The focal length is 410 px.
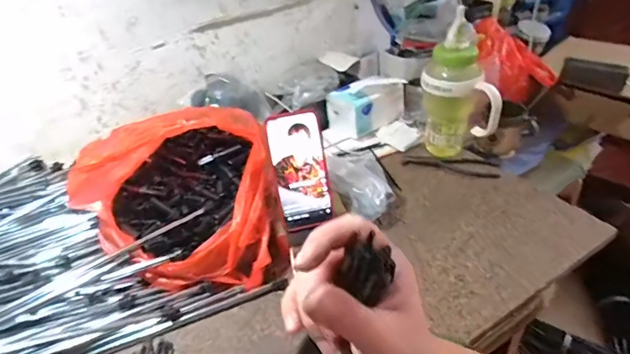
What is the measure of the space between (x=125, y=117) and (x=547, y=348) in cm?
124.1

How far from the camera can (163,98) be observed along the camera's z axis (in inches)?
32.49

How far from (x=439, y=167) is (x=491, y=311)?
1.068 feet

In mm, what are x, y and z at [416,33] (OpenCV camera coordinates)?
(225, -319, 914)

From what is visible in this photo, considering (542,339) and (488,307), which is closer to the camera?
(488,307)

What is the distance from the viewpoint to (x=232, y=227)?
0.56 metres

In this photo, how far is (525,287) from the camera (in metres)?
0.56

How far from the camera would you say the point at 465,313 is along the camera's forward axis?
0.53 meters

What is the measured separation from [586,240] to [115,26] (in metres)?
0.84

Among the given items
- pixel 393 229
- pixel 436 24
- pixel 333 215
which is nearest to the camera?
pixel 333 215

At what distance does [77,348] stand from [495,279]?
0.54m

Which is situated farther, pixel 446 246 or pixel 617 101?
pixel 617 101

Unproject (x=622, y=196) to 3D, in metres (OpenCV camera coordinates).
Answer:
(1.001, 0.062, 1.341)

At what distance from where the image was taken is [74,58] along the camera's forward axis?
72.7 cm

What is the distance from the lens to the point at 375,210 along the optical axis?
639mm

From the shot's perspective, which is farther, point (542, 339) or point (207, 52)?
point (542, 339)

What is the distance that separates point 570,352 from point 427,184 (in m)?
0.81

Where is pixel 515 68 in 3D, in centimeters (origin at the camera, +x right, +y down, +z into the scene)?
(45.5, -24.6, 93.9)

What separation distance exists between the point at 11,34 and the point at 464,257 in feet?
2.62

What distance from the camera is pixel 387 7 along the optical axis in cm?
97.2

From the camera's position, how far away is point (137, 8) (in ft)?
2.41

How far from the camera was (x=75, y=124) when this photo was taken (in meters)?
0.76

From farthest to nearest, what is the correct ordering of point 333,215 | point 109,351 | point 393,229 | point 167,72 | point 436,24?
point 436,24
point 167,72
point 393,229
point 333,215
point 109,351
